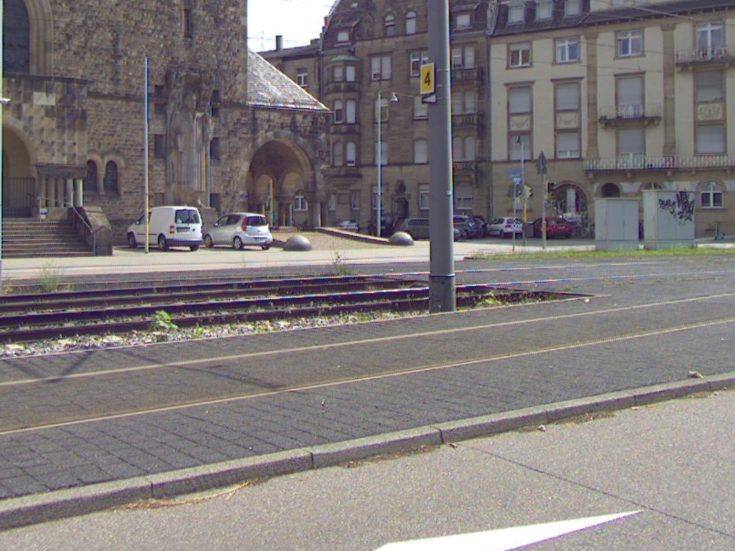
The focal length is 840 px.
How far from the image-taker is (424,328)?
9.74 meters

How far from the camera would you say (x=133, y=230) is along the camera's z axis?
35.9 m

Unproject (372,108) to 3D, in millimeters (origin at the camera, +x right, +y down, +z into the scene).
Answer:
(387, -13995, 73666)

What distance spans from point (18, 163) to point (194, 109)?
9477 mm

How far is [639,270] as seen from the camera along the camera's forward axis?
61.8 ft

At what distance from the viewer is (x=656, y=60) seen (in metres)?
64.5

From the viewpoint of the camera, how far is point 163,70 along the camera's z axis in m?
38.6

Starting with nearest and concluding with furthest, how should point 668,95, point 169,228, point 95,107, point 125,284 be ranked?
point 125,284 → point 169,228 → point 95,107 → point 668,95

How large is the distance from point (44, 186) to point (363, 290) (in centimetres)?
2152

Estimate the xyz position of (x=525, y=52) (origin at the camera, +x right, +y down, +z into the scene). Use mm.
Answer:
(12138, -16846, 67997)

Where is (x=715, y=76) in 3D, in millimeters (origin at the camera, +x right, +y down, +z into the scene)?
(23857, -13557, 63235)

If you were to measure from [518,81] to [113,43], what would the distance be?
3955cm

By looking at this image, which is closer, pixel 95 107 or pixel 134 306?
pixel 134 306

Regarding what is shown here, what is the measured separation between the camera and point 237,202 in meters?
42.2

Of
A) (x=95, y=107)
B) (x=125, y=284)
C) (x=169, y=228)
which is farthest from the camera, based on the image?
(x=95, y=107)

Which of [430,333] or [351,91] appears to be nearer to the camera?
[430,333]

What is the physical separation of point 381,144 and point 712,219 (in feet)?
82.9

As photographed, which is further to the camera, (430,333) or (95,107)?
(95,107)

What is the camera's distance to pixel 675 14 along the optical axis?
63.7 meters

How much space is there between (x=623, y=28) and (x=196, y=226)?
42934 millimetres

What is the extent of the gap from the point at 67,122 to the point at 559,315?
26.2 metres

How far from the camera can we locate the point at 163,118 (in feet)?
128

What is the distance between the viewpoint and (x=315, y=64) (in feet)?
246
